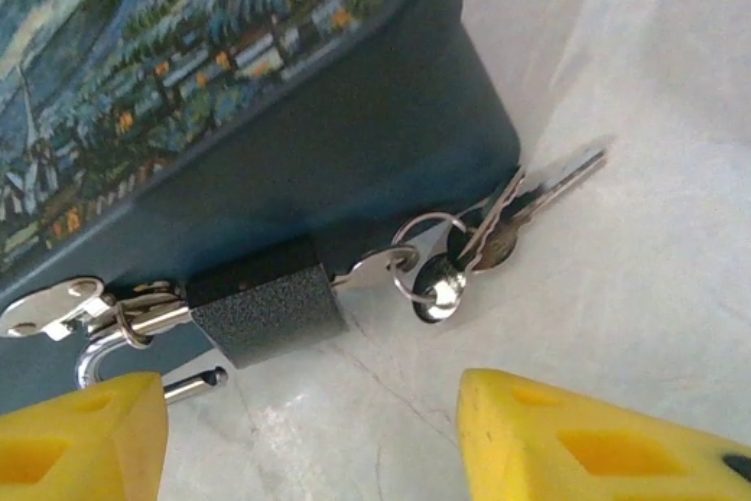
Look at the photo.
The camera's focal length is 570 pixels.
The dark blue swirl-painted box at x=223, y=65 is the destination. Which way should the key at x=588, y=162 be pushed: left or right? Left
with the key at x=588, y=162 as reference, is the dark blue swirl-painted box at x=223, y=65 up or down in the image Up
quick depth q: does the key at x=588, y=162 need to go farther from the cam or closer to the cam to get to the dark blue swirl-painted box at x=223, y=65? Closer
